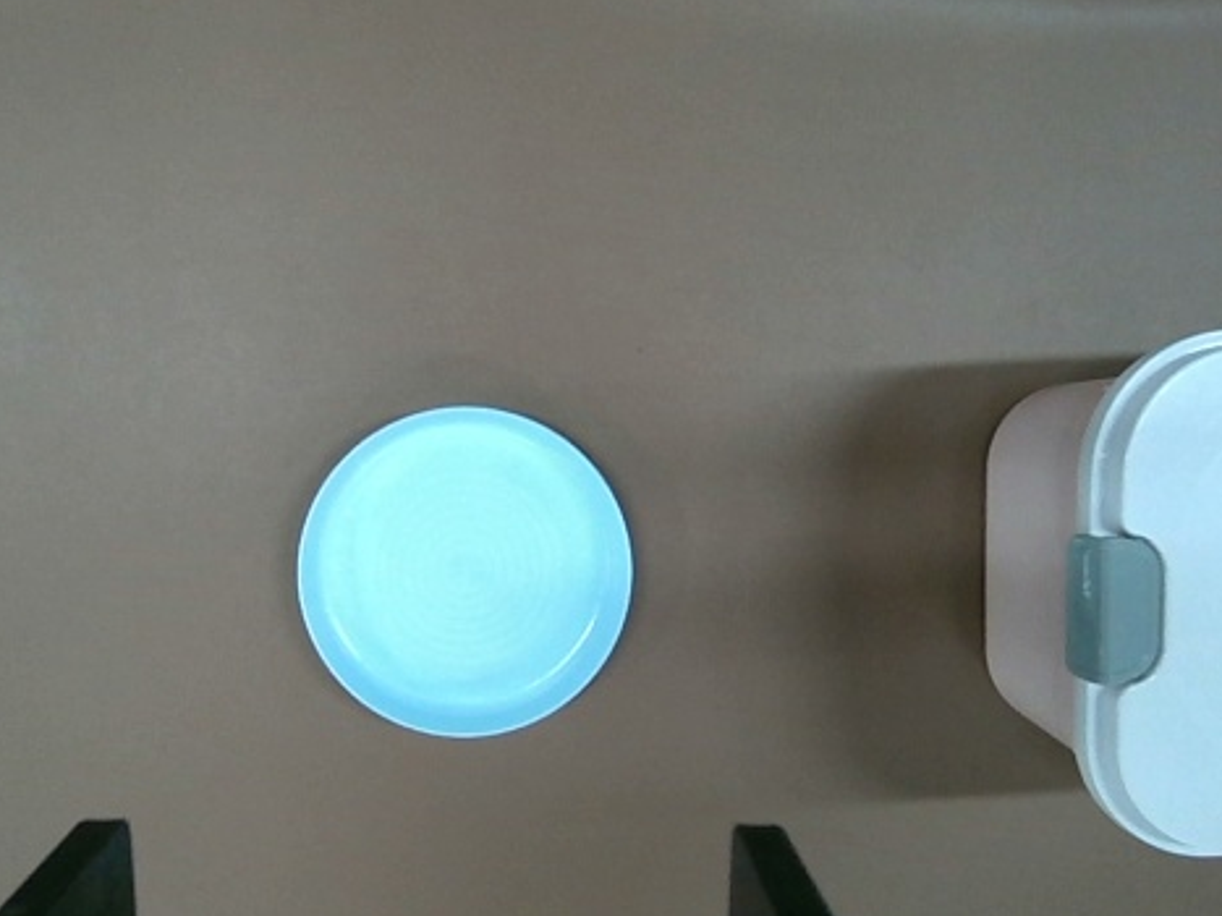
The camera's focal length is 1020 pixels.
Would the big white box near (1220,592) mostly fit inside a crop of the image's right half?
yes
Sharing only one half of the picture, left or right, which half would mostly show the big white box near (1220,592)?
right
